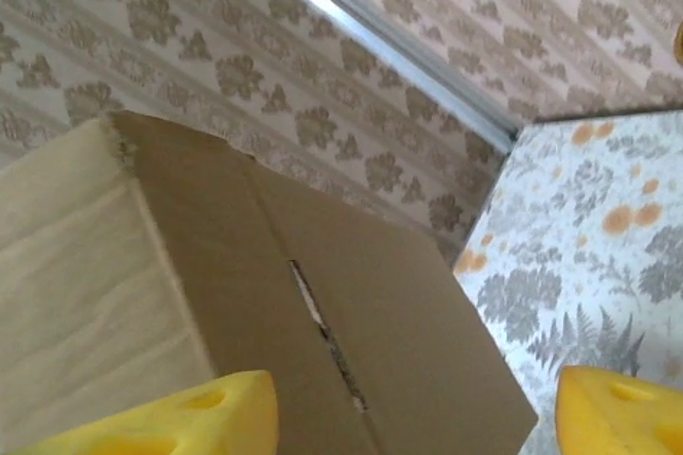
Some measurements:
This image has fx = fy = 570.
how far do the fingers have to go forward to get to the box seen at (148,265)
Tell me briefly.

Looks like 49 millimetres.

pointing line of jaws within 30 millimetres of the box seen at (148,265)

no

